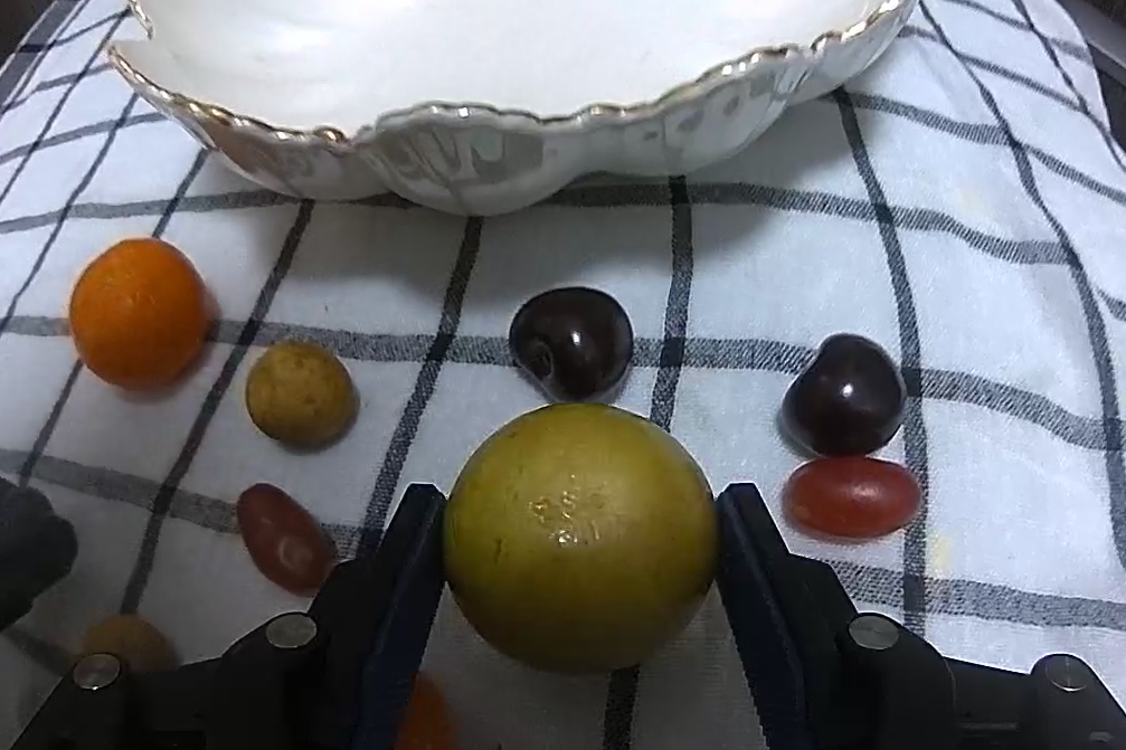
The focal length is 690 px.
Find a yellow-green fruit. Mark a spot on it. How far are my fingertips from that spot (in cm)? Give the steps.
Where the fingertips would meet: pixel (586, 502), depth ≈ 12.9 cm
Yellow-green fruit: pixel (579, 520), depth ≈ 9.4 cm
Ahead = object depth − fingertip depth = 9.4 − 12.9 = -3.5 cm
Right of the fingertips ≈ -0.1 cm
Down from the fingertips ≈ -0.7 cm
Total distance = √(ahead² + right² + down²) = √((-3.5)² + (-0.1)² + (-0.7)²) = 3.6 cm
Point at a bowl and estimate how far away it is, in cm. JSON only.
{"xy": [461, 10], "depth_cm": 25.4}
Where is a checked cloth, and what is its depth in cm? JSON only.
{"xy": [958, 207], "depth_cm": 18.2}
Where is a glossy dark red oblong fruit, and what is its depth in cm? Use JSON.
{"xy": [834, 494], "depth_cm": 13.3}
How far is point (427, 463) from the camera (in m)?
0.158
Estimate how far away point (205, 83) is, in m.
0.198
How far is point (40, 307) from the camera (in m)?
0.197
